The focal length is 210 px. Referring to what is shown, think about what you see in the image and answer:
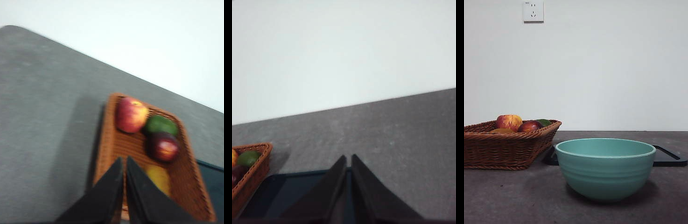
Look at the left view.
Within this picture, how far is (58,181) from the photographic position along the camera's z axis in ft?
1.079

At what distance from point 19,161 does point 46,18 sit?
503mm

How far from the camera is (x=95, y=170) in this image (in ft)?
1.213

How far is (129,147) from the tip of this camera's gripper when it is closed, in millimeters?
322

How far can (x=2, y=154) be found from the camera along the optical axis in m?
0.328

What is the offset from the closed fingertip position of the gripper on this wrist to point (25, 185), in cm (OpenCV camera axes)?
(-12.8, 7.3, 18.2)

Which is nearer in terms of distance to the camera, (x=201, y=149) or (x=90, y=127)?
(x=90, y=127)

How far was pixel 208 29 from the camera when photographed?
0.677m

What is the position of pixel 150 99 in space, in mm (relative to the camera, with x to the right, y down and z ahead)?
(124, -40, 682)

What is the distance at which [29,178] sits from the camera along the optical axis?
1.031 feet

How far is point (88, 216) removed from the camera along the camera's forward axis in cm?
7.0

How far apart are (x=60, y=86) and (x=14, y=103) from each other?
5.30 inches

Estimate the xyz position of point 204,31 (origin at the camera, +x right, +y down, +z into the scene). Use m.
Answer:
(0.302, -0.264, 0.681)

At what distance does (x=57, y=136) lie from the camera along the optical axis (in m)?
0.399

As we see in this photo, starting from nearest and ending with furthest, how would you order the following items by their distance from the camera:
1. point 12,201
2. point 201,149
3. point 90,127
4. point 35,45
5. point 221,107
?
point 12,201 < point 90,127 < point 201,149 < point 35,45 < point 221,107

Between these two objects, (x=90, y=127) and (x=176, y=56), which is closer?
(x=90, y=127)

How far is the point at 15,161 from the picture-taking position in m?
0.327

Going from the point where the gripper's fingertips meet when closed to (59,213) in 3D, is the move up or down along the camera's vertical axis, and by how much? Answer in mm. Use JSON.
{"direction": "down", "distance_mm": 108}

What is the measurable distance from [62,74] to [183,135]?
1.142ft

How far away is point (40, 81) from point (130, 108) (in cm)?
22.8

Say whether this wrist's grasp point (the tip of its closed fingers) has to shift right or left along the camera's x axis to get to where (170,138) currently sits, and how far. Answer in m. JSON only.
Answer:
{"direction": "right", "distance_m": 0.109}

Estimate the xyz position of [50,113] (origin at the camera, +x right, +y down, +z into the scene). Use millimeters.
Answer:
(-124, 2, 440)

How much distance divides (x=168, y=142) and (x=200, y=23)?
46.1 centimetres

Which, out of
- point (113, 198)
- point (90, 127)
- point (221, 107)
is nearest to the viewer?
point (113, 198)

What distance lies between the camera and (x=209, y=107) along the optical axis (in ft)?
2.796

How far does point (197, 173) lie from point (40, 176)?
0.268 meters

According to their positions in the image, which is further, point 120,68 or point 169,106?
point 120,68
